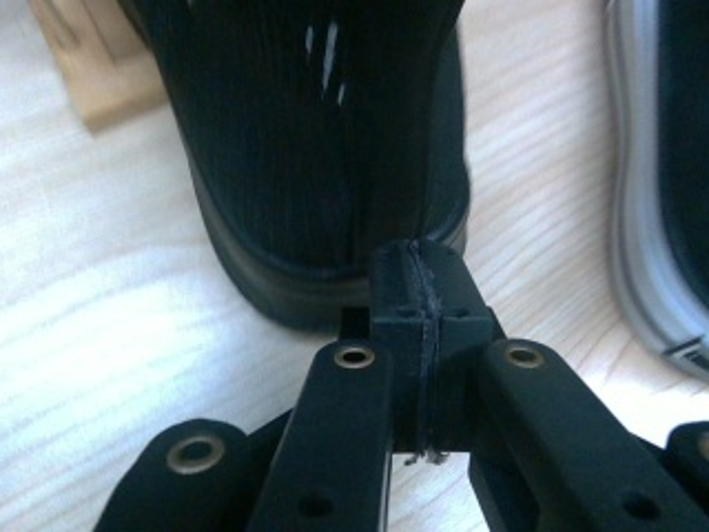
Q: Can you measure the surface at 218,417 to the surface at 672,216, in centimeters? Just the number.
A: 15.1
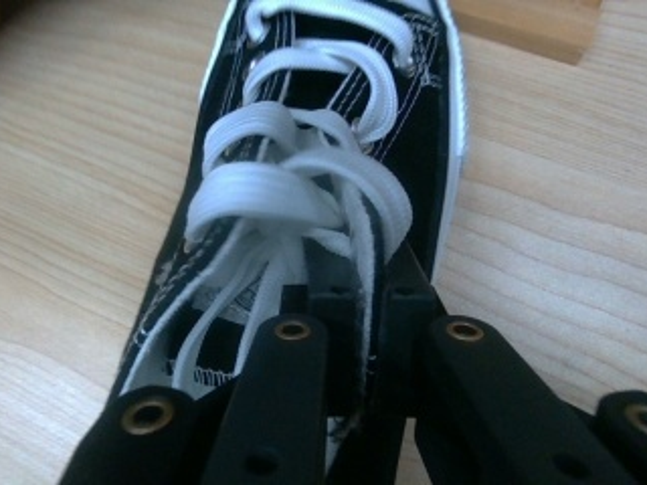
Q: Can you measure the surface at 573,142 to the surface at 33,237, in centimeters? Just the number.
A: 21.1
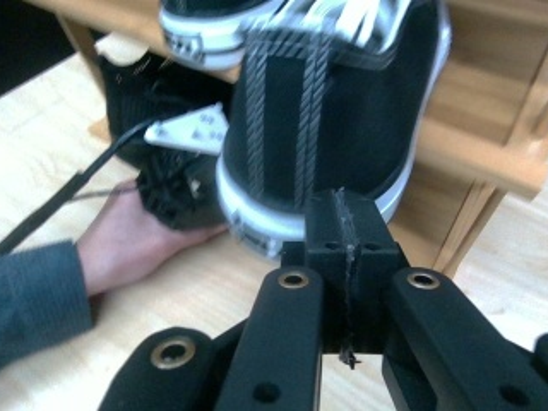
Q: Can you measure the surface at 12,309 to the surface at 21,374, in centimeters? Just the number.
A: 8.2
